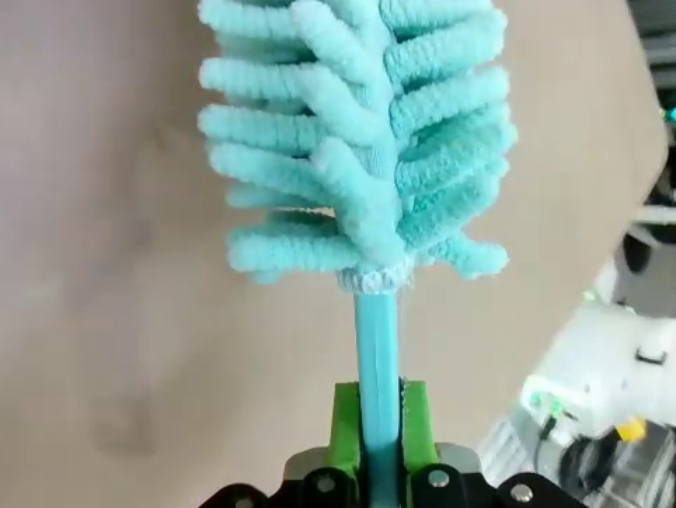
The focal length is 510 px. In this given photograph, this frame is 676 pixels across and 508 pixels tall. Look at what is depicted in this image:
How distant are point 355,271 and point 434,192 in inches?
0.89

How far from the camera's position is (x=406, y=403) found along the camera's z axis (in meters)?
0.131

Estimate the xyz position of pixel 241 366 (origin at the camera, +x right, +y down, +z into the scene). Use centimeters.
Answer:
(-4.5, 5.2, 23.2)

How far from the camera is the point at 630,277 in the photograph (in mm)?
2252

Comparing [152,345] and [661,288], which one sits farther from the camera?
[661,288]

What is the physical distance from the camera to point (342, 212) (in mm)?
92

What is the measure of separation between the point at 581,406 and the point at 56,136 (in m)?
0.559

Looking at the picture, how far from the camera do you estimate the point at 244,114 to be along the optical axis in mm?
91

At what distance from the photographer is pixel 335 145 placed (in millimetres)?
85

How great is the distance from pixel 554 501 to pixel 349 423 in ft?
0.183

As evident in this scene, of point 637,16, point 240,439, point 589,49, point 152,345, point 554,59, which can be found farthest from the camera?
point 637,16

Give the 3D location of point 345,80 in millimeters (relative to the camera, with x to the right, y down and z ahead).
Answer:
(1, -32, 90)

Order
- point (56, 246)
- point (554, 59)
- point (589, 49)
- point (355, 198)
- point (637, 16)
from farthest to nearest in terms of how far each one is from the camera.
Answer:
point (637, 16), point (589, 49), point (554, 59), point (56, 246), point (355, 198)

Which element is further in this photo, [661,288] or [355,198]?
[661,288]

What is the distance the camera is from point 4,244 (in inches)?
6.75

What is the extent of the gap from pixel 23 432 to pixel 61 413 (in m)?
0.020

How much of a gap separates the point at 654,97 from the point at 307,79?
520 millimetres

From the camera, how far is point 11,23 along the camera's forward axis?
6.38 inches

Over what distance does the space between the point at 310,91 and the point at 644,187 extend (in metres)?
0.477

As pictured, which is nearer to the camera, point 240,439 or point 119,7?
point 119,7

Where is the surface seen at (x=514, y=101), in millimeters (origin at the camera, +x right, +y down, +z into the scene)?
(118, -106, 323)

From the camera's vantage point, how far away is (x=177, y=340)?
215 millimetres

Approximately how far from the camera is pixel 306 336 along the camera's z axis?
9.83 inches
